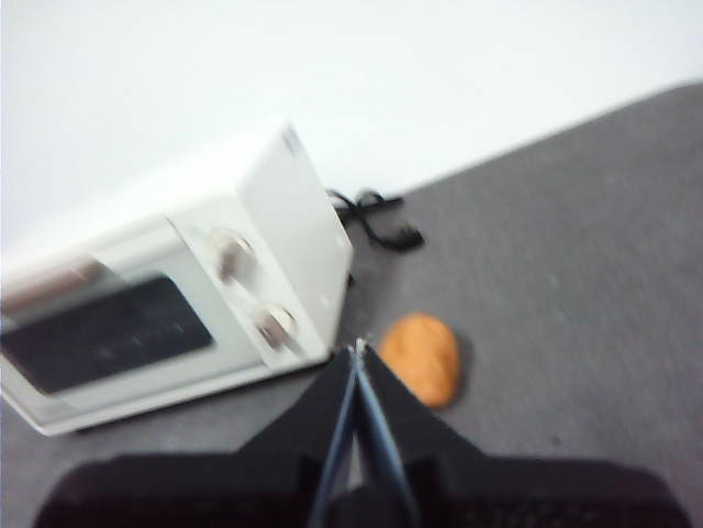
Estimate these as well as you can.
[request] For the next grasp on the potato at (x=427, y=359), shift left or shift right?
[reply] Should be right.
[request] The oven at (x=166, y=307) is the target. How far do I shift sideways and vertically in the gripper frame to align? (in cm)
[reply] In the end effector's frame, pointing the fingers straight at the oven at (x=166, y=307) calls for a shift of 17.5 cm to the left and 12.9 cm down.
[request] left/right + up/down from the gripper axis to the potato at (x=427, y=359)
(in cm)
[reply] Shift 5.2 cm to the right and 13.0 cm down.
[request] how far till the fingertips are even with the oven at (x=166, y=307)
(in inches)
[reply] 11.4 in.
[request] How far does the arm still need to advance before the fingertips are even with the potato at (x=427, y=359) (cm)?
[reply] 20.5 cm.
